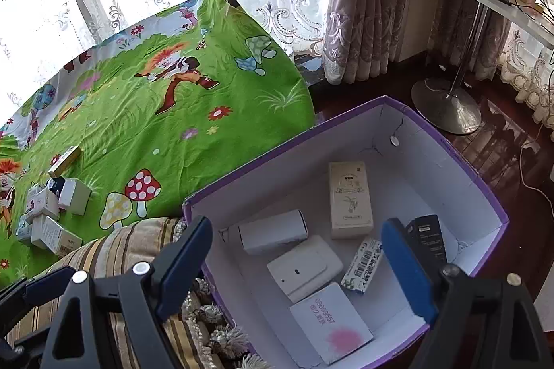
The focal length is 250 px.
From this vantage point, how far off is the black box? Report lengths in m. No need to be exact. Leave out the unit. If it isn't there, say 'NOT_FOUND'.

0.27

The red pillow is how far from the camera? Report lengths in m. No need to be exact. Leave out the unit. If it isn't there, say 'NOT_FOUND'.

NOT_FOUND

